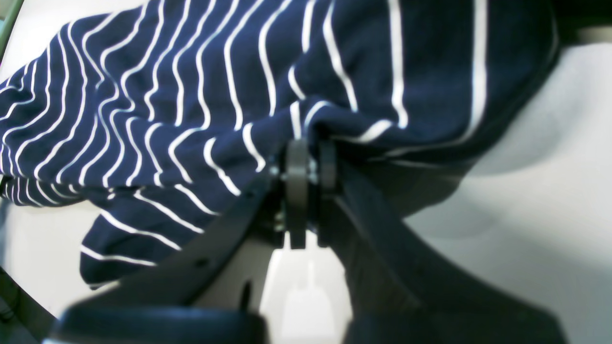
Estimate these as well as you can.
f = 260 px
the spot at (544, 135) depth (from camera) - 12.1 cm
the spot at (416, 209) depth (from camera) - 13.9 cm
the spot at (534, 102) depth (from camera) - 12.3 cm
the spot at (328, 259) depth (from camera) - 15.8 cm
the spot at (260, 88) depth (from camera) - 16.5 cm
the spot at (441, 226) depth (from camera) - 13.4 cm
